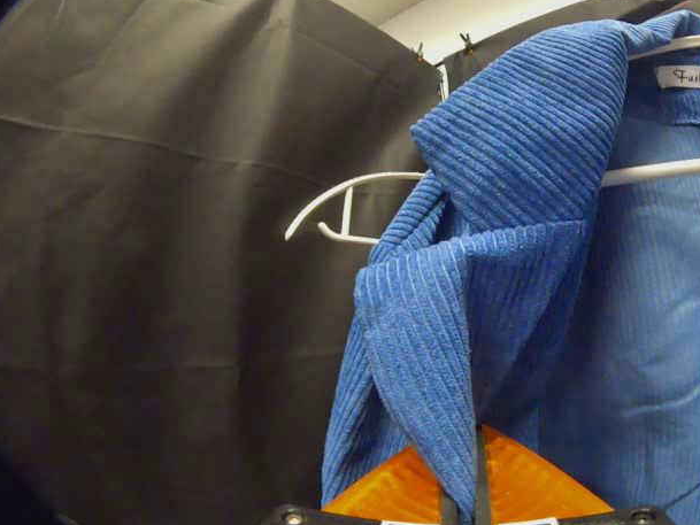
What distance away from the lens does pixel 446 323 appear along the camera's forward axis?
0.107m

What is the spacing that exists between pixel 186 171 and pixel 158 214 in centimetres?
9.3

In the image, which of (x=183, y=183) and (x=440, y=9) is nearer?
(x=183, y=183)

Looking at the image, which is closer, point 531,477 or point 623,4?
point 531,477

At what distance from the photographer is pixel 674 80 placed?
11.3 centimetres

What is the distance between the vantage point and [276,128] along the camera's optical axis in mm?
665

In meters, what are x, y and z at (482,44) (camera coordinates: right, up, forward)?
(0.350, 0.773, 0.897)

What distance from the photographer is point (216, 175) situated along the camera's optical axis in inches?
23.17

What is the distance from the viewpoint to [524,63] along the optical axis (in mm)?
111

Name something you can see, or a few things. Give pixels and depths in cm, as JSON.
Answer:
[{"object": "blue corduroy jacket", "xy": [484, 208], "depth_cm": 12.0}]

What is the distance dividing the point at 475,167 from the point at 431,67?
44.45 inches

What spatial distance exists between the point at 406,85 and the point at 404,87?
0.048 ft

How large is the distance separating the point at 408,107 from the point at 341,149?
305mm

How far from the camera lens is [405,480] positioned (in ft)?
0.317

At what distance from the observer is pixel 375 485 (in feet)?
0.312

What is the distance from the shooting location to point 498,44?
845 mm

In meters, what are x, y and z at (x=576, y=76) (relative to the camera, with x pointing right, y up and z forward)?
(0.078, 0.081, 0.101)

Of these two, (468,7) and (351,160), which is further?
(468,7)
